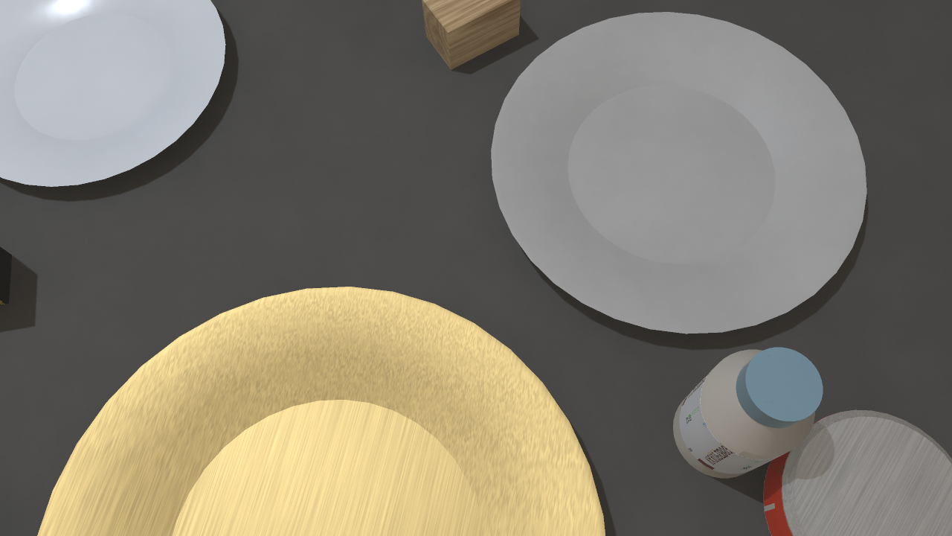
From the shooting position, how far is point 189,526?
37.2cm

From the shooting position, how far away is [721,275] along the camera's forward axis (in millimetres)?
413

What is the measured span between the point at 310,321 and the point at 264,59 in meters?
0.19

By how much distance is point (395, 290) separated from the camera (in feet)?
1.39

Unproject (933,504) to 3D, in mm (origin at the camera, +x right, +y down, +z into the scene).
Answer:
(203, 105, 339)

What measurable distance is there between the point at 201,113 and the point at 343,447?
23.1cm

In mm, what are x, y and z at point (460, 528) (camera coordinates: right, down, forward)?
(-8, 126, 369)

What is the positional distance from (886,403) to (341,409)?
28.1 cm

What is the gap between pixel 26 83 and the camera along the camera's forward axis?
481 mm

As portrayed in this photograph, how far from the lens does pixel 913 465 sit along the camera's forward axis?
1.134 ft

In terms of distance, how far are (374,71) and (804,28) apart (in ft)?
0.91

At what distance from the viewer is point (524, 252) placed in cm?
43.1

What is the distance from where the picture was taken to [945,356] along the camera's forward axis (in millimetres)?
401

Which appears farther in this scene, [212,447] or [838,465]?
[212,447]

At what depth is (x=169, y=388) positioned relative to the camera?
1.269 ft

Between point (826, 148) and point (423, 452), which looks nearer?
point (423, 452)

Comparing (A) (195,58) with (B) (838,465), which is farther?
(A) (195,58)
